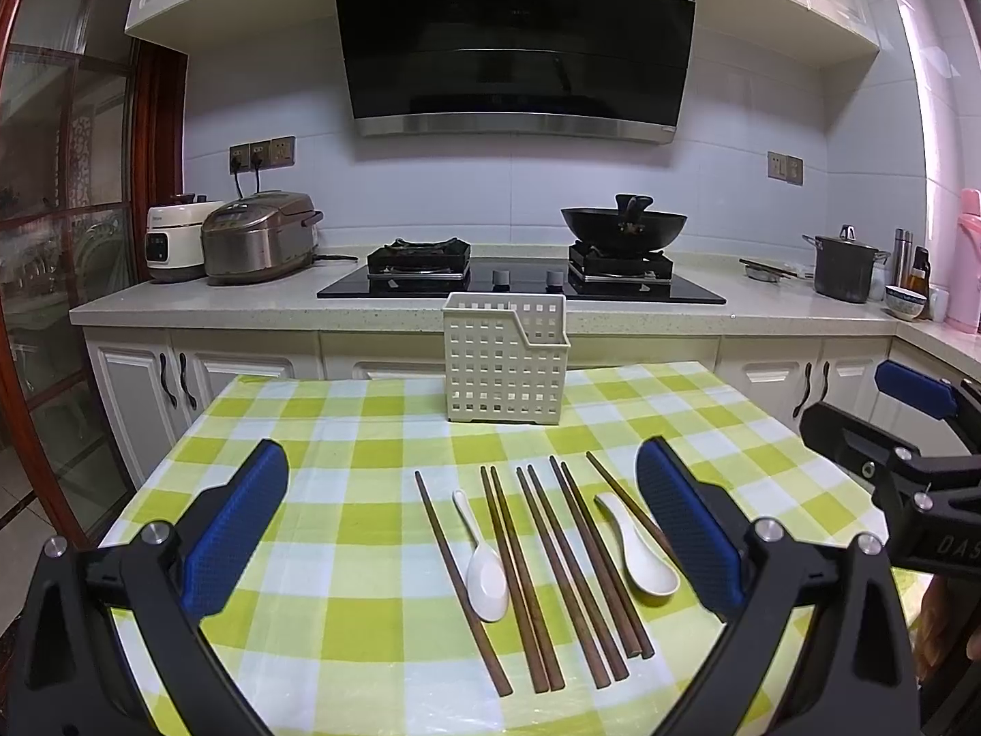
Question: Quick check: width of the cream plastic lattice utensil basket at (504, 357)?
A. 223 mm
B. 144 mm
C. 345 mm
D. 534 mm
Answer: B

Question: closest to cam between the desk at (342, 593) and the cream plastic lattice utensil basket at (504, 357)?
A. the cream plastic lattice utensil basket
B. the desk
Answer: B

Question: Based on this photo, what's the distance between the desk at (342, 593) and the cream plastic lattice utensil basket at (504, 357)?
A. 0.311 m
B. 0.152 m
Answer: A

